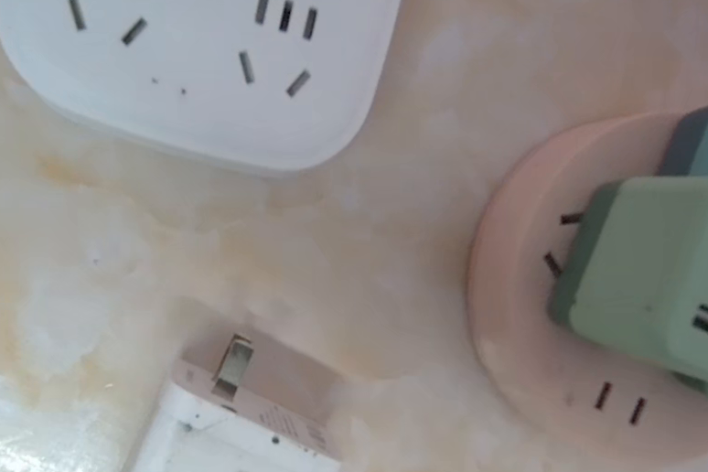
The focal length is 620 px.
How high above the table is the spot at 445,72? ~0 mm
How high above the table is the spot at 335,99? ~29 mm
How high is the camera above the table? ~191 mm
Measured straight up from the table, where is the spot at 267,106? ~30 mm
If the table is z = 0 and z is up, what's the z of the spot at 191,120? ~30 mm
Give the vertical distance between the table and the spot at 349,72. ~29 mm
